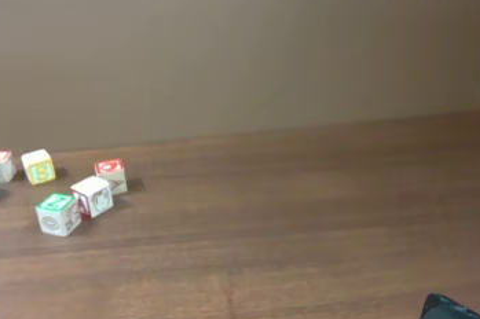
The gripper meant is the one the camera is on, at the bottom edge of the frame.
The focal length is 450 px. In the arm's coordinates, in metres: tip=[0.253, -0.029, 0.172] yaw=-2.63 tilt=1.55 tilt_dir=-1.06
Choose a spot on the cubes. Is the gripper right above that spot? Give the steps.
Cubes: pixel (58, 211)
Spot straight below the gripper: below the image
Gap right in the image ≈ -0.150 m
Gap up in the image ≈ 0.291 m
Image right, in the arm's axes = (cos(yaw), sin(yaw)) = (cos(-2.63), sin(-2.63)) = (-0.872, -0.490)
Image up, in the arm's axes = (-sin(yaw), cos(yaw)) = (0.490, -0.872)
Move = gap right × image right + gap up × image up = -0.150 × (-0.872, -0.490) + 0.291 × (0.490, -0.872) = (0.273, -0.180) m
Target = tip + move = (0.253, -0.029) + (0.273, -0.180) = (0.526, -0.209) m
Distance to move = √(0.273² + (-0.180)²) = 0.327 m
Lined up (within 0.02 m)? 0.327 ≥ 0.02, so no
